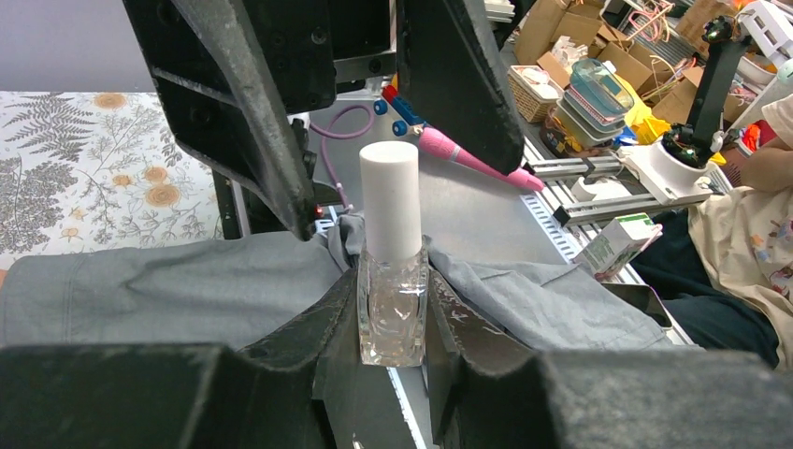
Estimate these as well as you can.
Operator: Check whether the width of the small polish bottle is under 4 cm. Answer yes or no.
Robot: yes
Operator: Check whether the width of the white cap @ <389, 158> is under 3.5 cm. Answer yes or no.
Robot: yes
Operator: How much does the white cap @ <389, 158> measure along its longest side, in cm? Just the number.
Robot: 3.2
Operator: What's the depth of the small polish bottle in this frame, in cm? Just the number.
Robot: 11.2
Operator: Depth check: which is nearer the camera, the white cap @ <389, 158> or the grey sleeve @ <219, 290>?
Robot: white cap
